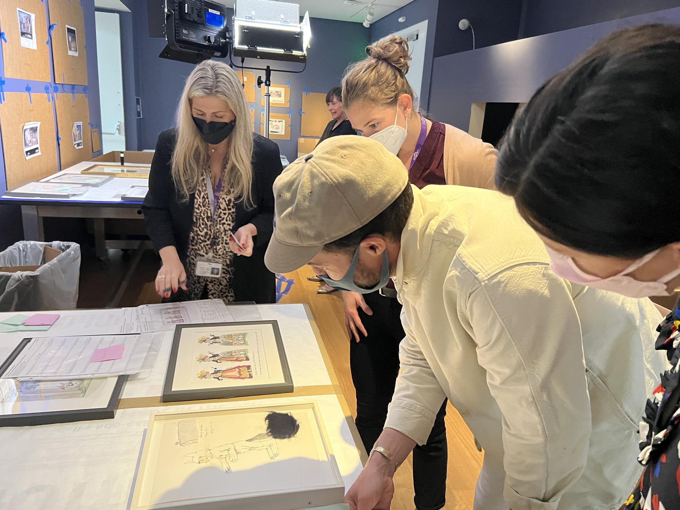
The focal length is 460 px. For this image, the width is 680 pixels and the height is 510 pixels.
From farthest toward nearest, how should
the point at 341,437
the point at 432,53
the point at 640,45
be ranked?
1. the point at 432,53
2. the point at 341,437
3. the point at 640,45

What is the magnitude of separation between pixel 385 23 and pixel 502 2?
2093mm

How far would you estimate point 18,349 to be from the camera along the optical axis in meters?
1.19

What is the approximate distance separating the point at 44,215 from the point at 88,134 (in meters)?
1.64

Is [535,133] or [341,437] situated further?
[341,437]

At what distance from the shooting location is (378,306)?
147cm

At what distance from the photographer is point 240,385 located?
1.11 m

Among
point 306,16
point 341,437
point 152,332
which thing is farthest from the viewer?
point 306,16

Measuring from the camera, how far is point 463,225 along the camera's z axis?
0.82 metres

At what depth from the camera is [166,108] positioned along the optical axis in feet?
20.8

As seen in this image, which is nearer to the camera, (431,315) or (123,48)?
(431,315)

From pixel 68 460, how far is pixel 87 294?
2598 mm

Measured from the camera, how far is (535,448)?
720mm

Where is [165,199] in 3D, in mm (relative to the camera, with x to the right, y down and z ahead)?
(-650, -207, 1698)

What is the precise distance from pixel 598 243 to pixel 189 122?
1492mm

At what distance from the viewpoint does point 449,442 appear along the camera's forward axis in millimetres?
2018

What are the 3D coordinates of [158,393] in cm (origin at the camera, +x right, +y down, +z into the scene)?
(-43, 33, 109)

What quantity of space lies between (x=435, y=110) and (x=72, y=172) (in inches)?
124

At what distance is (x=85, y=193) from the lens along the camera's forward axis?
2561mm

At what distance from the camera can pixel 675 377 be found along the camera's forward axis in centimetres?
50

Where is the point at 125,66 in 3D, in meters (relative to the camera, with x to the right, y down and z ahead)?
(-2.81, -2.47, 5.98)

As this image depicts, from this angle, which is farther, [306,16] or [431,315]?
[306,16]

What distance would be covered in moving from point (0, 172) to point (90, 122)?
165cm
